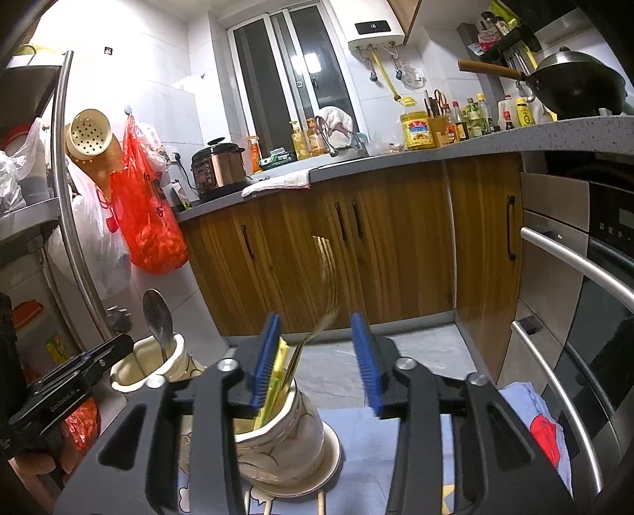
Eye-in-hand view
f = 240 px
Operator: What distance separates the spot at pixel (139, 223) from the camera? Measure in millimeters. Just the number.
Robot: 711
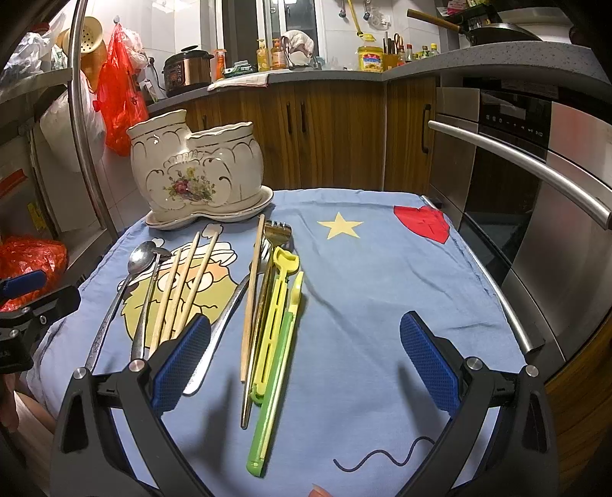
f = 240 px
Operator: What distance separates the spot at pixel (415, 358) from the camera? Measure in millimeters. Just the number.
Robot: 90
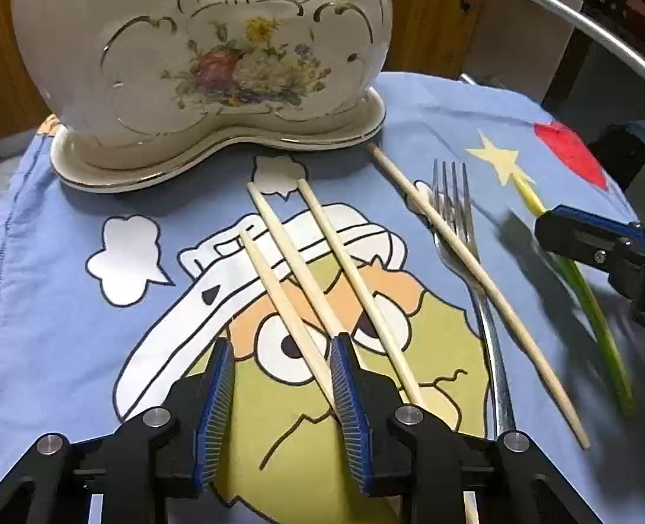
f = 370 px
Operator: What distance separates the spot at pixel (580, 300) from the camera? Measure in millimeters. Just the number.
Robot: 145
